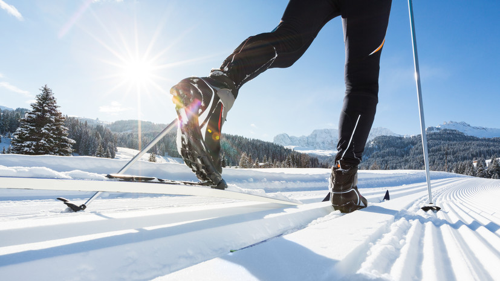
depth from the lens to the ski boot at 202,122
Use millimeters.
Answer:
Depth: 718 millimeters.
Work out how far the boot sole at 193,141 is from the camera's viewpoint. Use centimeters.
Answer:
Looks like 70.2 centimeters.
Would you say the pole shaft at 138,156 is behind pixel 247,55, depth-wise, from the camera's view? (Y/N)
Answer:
Y.
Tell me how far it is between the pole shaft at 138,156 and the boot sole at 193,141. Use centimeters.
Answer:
38.3 centimeters or so.
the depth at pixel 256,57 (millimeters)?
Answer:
Somewhere near 776 millimeters.
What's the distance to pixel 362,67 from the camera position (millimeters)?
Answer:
About 893 millimeters.
